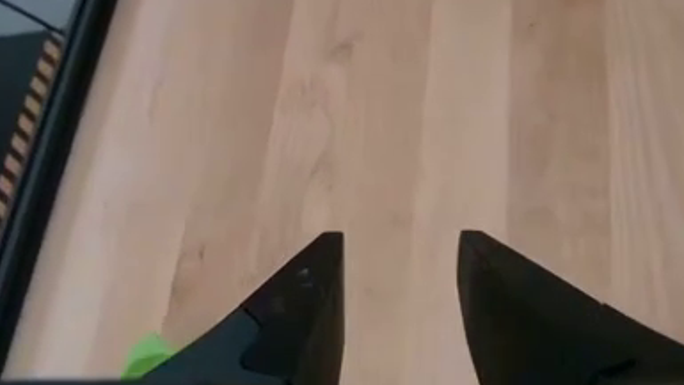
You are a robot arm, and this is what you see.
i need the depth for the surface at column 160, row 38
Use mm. ~409 millimeters
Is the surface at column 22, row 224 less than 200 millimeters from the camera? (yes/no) no
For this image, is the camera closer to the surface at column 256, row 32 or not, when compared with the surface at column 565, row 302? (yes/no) no
